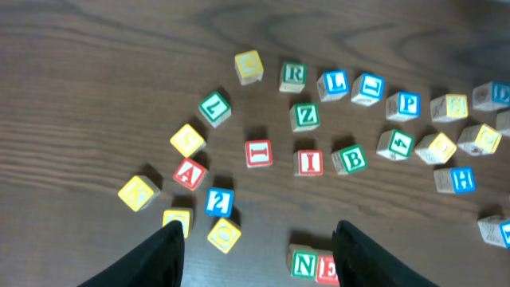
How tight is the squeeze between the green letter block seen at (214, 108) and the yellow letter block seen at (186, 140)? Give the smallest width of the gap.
2.0 cm
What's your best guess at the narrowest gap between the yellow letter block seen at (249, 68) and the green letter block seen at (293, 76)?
2.3 cm
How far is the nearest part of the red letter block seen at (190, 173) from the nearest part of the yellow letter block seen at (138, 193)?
2.6 cm
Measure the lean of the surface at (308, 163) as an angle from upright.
89°
